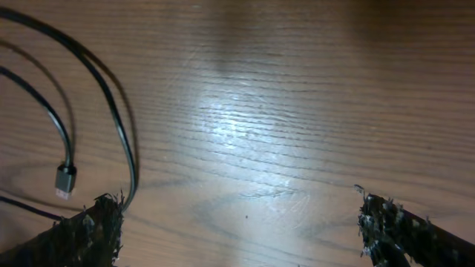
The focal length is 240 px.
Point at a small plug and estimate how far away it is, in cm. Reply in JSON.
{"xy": [67, 171], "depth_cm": 21.6}
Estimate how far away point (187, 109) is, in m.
0.171
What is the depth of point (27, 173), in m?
0.235
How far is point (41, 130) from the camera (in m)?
0.205
